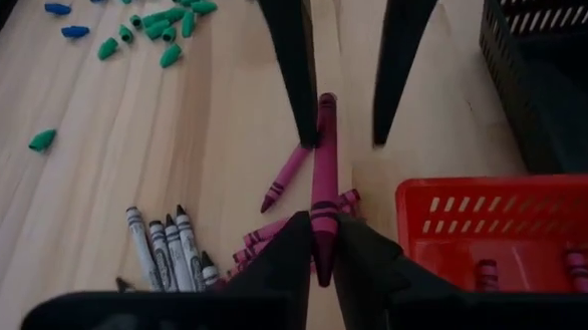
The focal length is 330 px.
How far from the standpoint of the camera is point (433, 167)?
0.21 meters

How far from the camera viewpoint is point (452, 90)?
240 mm

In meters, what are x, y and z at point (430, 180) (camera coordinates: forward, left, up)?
(0.154, -0.065, -0.007)

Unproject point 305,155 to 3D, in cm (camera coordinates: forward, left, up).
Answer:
(23.3, -0.8, 0.6)

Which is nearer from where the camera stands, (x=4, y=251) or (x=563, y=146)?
(x=563, y=146)

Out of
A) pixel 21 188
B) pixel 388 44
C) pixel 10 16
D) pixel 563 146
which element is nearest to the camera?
pixel 388 44

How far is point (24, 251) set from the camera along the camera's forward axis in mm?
239

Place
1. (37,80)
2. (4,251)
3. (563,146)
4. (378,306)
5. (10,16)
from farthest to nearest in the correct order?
(10,16) > (37,80) > (4,251) > (563,146) > (378,306)

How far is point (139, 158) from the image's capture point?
26.0 centimetres

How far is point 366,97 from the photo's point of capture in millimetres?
250

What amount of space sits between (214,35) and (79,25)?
17.0 cm

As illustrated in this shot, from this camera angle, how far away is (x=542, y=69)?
9.19 inches

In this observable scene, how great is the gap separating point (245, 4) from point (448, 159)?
24.6cm

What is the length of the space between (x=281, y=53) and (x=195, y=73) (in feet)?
0.68

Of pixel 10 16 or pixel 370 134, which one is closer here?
pixel 370 134

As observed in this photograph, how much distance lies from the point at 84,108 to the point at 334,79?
0.750ft

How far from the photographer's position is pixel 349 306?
8.3cm

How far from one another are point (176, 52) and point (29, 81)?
0.16m

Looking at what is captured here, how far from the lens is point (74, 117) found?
0.30 m

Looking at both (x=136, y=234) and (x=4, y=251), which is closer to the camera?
(x=136, y=234)

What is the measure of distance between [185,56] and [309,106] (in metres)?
0.23

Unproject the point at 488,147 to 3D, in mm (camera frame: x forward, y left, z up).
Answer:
(214, -129, 11)

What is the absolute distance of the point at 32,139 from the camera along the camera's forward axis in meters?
0.29
